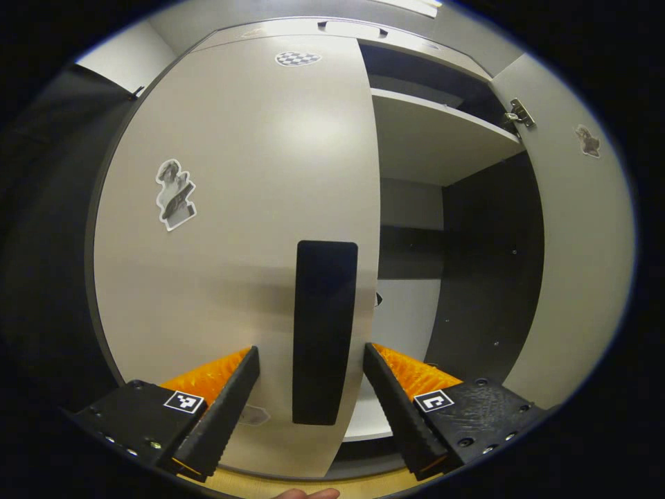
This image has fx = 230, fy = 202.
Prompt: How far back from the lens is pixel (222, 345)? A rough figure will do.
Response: 13 centimetres

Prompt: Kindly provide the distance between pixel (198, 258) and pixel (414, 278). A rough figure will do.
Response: 41 centimetres

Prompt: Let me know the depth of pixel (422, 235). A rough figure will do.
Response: 44 centimetres

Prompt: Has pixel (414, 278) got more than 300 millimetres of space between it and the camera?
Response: yes

